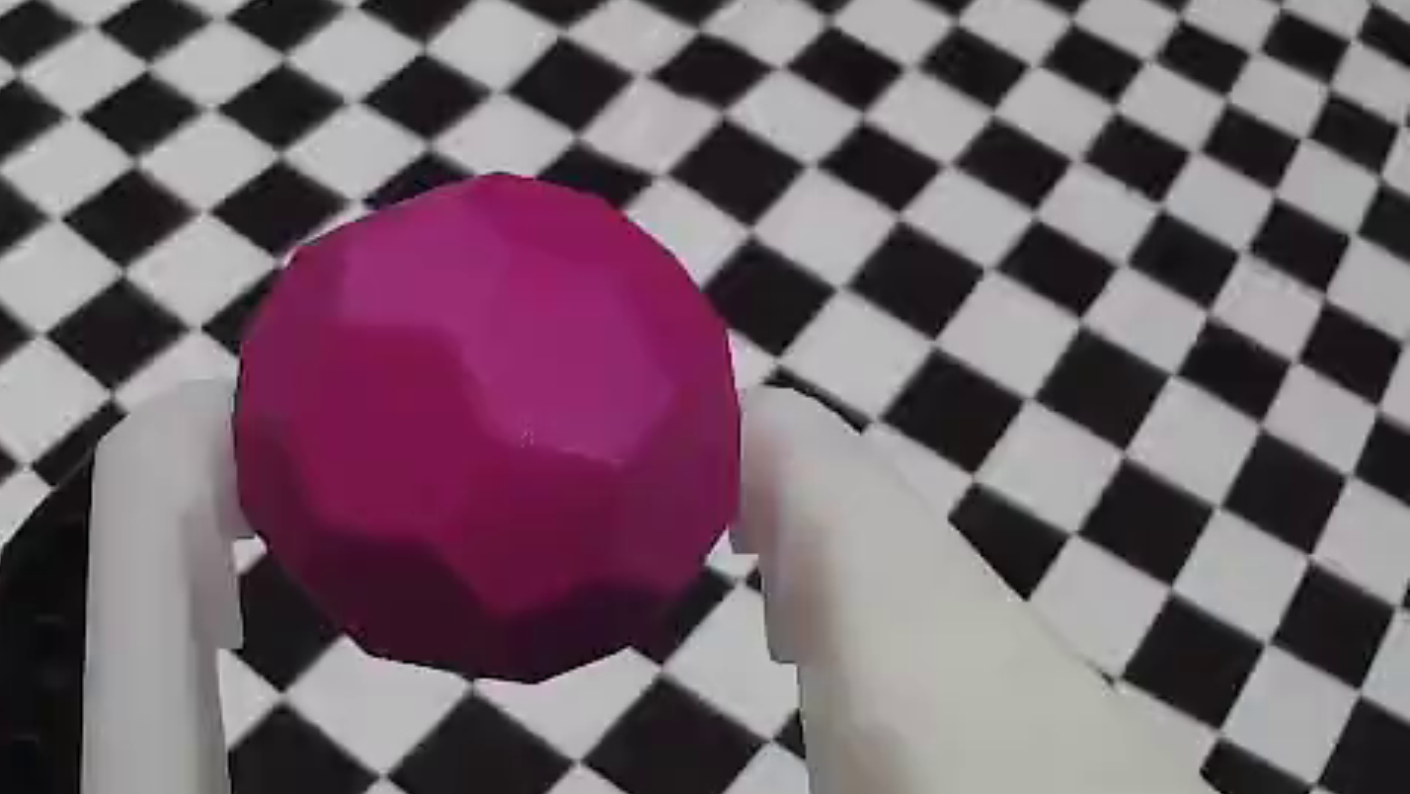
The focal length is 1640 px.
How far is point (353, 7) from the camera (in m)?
0.335
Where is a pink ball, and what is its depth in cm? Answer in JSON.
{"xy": [493, 404], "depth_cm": 10.1}
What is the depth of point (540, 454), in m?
0.100
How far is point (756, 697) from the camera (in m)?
0.229
